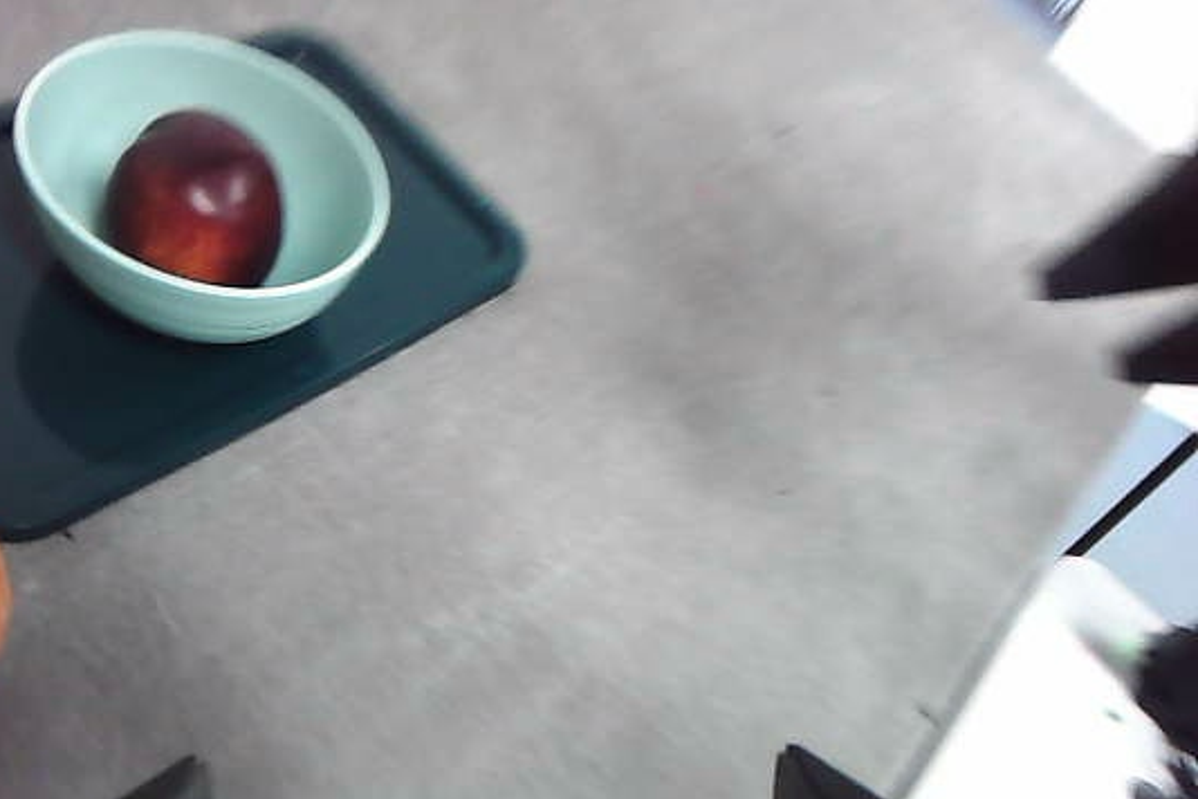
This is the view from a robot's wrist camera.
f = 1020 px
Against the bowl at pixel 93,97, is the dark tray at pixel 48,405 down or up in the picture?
down
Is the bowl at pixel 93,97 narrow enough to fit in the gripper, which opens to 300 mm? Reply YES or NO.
YES
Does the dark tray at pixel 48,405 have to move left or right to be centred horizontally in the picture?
right
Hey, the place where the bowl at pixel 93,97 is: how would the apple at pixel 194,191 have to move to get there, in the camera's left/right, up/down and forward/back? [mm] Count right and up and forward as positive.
(-44, +43, +28)
